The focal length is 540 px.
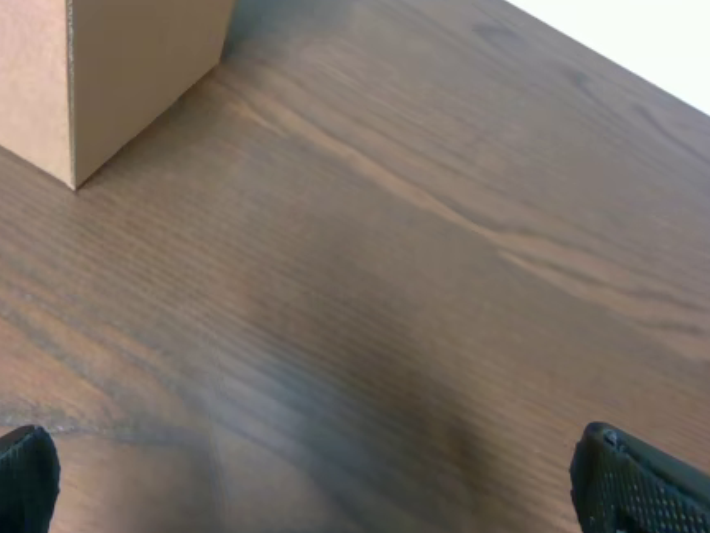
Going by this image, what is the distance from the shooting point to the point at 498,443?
0.815 feet

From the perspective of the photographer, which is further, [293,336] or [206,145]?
[206,145]

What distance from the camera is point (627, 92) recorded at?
1.712 ft

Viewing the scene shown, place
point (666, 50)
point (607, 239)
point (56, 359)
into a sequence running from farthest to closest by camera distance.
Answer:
point (666, 50) > point (607, 239) > point (56, 359)

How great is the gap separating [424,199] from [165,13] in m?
0.17

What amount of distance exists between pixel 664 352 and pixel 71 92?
0.34m

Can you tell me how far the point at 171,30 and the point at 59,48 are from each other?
0.244ft

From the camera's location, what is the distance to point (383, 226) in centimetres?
29.7

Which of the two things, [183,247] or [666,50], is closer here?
[183,247]

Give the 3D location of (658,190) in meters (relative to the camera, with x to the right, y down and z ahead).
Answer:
(0.236, -0.060, 0.438)

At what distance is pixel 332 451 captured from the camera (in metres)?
0.21

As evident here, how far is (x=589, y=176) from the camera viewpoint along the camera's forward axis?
410 millimetres

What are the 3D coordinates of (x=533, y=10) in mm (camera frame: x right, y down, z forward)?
(176, -254, 548)

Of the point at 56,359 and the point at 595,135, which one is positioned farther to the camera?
the point at 595,135

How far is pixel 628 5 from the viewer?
525 mm

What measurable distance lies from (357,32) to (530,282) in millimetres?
225

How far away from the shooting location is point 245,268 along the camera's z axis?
24.6 centimetres

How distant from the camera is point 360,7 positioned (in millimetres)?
425

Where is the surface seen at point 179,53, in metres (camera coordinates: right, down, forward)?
(-0.088, -0.107, 0.262)

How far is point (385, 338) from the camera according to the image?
0.838ft

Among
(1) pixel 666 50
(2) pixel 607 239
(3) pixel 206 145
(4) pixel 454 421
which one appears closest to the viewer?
(4) pixel 454 421

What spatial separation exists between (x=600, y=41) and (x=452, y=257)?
379mm

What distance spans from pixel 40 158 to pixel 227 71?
0.13 metres
